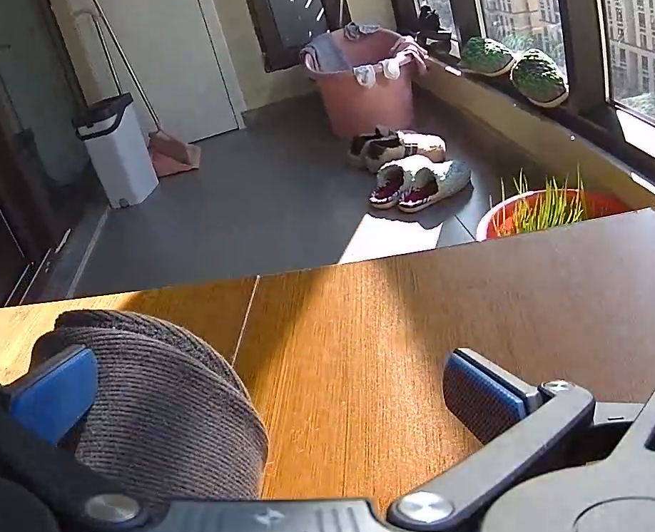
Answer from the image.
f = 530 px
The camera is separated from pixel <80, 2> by 6.5 ft.
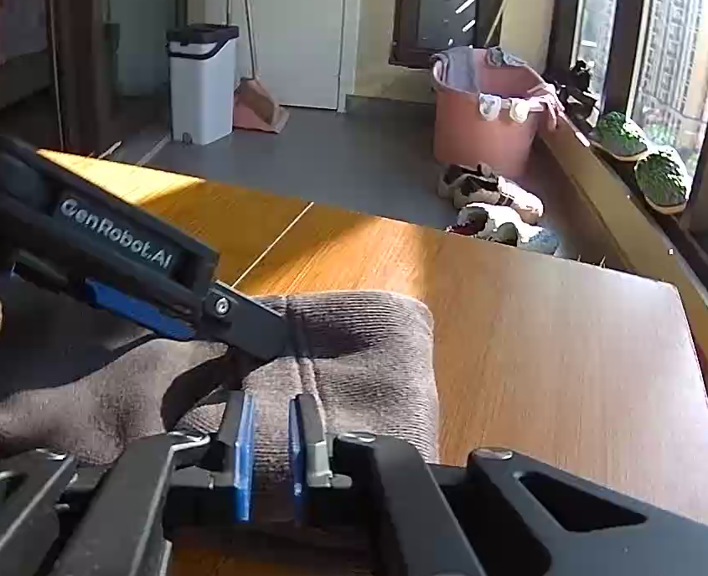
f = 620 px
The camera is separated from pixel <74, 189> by 0.5 ft.
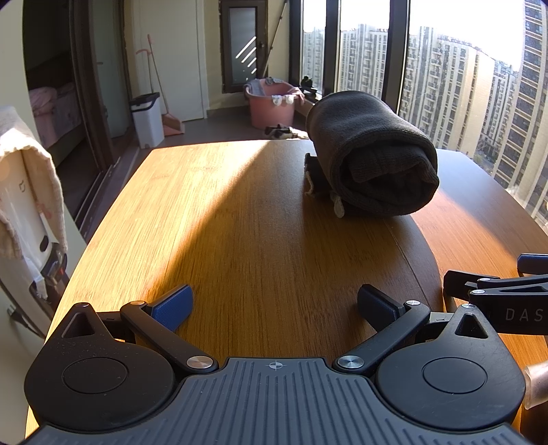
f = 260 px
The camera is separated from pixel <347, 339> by 0.4 ft.
